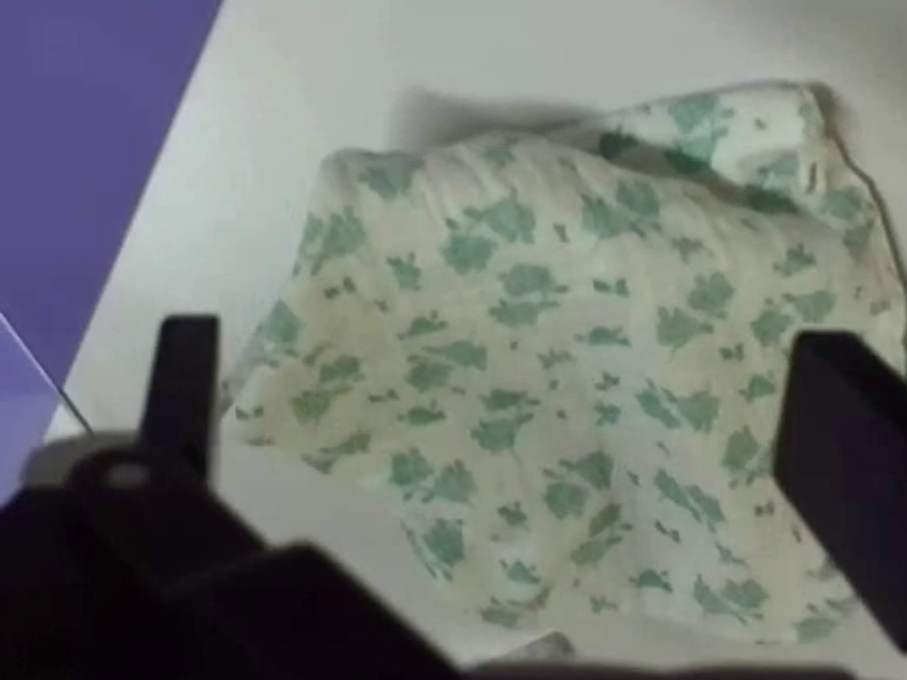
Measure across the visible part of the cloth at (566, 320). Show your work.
Real size ≈ 18.0 cm
Endpoints: (551, 626), (577, 123)
Apparent size = √((577 - 551)² + (626 - 123)²) = 504 px
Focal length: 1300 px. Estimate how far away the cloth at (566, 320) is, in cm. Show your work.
Distance from the camera = focal length × real size / apparent size = 1300 × 18.0 / 504 = 46.4 cm
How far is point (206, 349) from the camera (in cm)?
15.1
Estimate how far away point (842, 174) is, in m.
0.416
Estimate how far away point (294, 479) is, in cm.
46.9
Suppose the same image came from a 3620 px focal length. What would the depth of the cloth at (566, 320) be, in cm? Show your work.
Distance from the camera = focal length × real size / apparent size = 3620 × 18.0 / 504 = 129.3 cm
